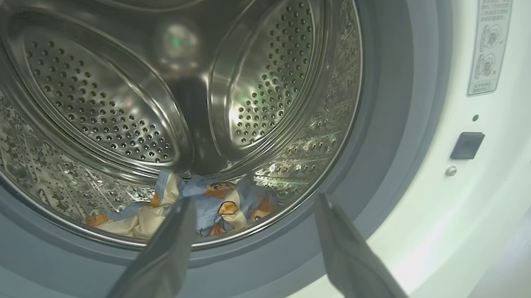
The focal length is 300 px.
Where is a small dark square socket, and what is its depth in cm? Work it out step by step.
Pixel: (468, 144)
Opposite edges: (460, 159), (473, 132)
Size in the image = √((473 − 460)² + (159 − 132)²) = 30 px
Physical size ≈ 2.2 cm
Distance from the camera = focal length × physical size ÷ size in the image = 300 × 2.2 ÷ 30 = 22.0 cm
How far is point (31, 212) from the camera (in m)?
0.237
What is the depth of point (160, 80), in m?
0.471
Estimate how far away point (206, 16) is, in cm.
43.2
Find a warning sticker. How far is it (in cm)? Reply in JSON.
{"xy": [489, 23], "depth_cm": 17.3}
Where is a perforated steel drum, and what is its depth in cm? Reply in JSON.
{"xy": [86, 97], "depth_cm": 47.8}
